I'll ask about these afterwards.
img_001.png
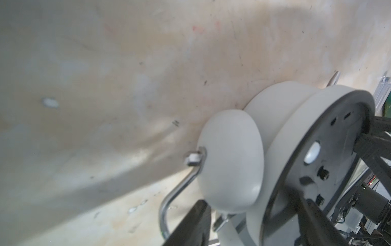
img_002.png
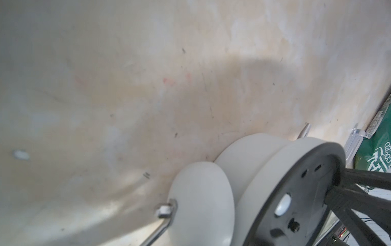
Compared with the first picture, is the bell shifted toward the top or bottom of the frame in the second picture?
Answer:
bottom
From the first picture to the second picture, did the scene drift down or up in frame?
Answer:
down
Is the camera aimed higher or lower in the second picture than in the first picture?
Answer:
higher
